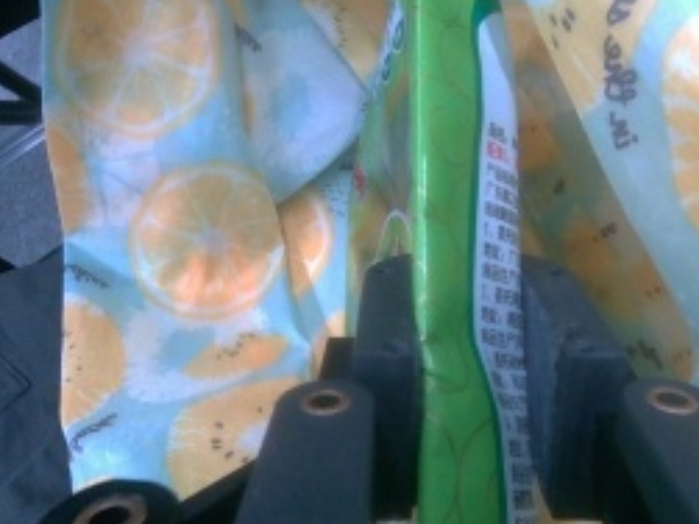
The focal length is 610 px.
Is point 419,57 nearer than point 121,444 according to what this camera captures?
Yes

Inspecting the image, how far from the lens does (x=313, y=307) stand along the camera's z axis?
0.185 m

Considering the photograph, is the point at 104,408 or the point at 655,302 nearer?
the point at 655,302

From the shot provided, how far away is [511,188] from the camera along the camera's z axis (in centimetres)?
8.6

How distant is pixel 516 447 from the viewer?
0.078 metres

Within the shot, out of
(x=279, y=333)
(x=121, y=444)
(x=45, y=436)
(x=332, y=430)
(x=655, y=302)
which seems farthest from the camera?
(x=45, y=436)

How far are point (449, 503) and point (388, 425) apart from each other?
1.2 cm

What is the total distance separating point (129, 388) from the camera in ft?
0.547

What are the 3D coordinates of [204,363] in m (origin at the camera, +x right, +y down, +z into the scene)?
(-0.040, 0.028, 0.172)

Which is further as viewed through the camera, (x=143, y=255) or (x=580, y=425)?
(x=143, y=255)

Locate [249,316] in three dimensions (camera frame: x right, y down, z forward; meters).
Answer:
(-0.029, 0.016, 0.182)

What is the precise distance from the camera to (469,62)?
0.280 ft

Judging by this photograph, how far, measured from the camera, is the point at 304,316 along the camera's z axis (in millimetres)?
185

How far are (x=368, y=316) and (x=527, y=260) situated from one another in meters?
0.029

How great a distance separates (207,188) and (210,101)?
0.086 ft

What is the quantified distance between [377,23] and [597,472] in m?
0.158

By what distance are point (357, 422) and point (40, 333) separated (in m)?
0.293

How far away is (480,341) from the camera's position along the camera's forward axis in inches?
3.11

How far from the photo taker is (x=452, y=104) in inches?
3.29

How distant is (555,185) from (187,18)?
0.396 feet

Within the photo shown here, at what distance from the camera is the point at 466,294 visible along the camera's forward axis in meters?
0.079

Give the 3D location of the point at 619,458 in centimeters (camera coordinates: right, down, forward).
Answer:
(3.1, 2.3, 6.8)

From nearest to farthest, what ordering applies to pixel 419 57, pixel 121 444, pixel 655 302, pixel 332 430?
1. pixel 332 430
2. pixel 419 57
3. pixel 655 302
4. pixel 121 444
